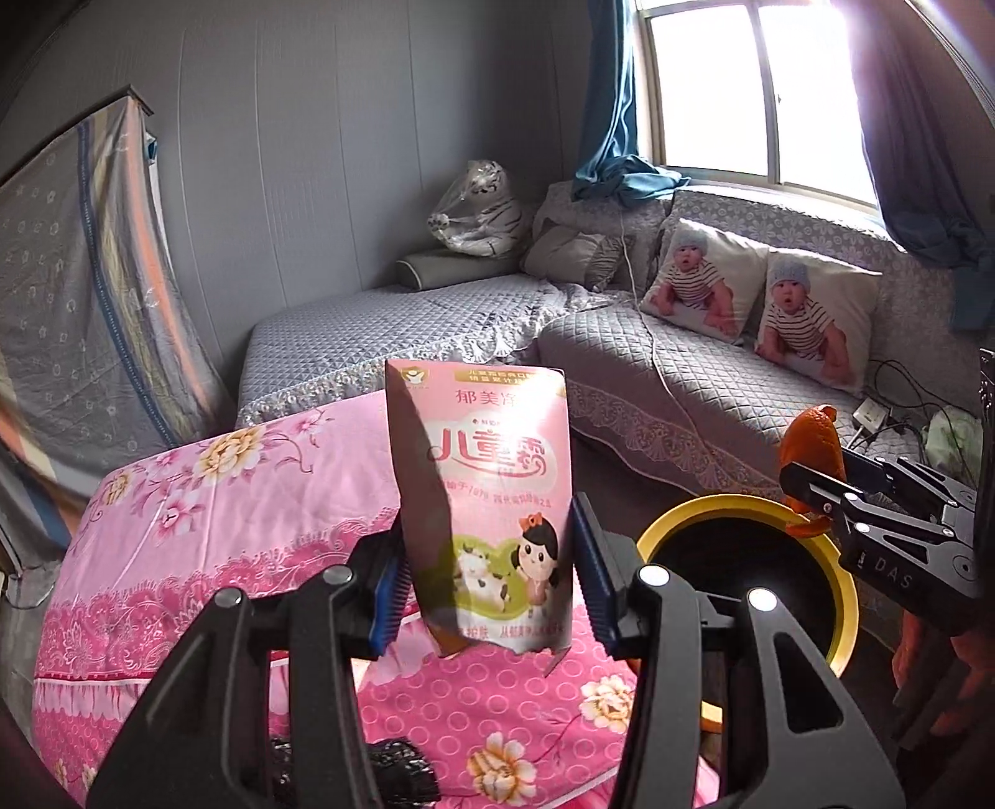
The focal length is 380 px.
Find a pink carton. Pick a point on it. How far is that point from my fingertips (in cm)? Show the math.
Where the fingertips would meet: at (496, 504), depth ≈ 13.1 cm
Pink carton: at (478, 436), depth ≈ 10.0 cm
Forward = object depth − fingertip depth = 10.0 − 13.1 = -3.1 cm
Right of the fingertips ≈ -0.5 cm
Down from the fingertips ≈ -2.6 cm
Straight-line distance = √(forward² + right² + down²) = √((-3.1)² + (-0.5)² + (-2.6)²) = 4.1 cm
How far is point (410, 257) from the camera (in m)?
1.732
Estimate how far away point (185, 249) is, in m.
1.209
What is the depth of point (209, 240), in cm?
126.7
